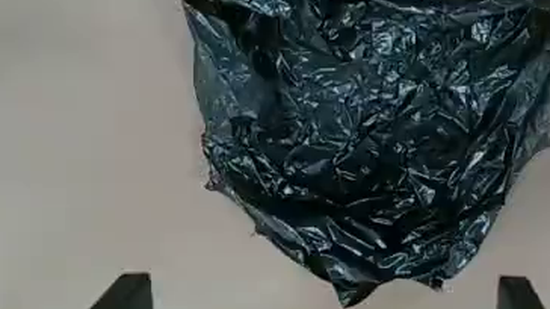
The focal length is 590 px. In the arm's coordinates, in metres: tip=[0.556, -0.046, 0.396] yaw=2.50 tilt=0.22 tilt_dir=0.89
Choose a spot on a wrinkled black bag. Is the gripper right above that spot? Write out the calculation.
Wrinkled black bag: at (381, 71)
Where the gripper would land: (359, 5)
Error right in the image ~ 0.018 m
Error up in the image ~ -0.066 m
Image right, in the arm's axes = (cos(yaw), sin(yaw)) = (cos(2.50), sin(2.50)) = (-0.801, 0.598)
Image up, in the arm's axes = (-sin(yaw), cos(yaw)) = (-0.598, -0.801)
Move = error right * image right + error up * image up = 0.018 * (-0.801, 0.598) + (-0.066) * (-0.598, -0.801) = (0.025, 0.064) m
New position = tip + move = (0.556, -0.046) + (0.025, 0.064) = (0.581, 0.018) m
Length of the move = sqrt(0.025**2 + 0.064**2) = 0.069 m
Lined up (within 0.02 m)? 0.069 >= 0.02, so no
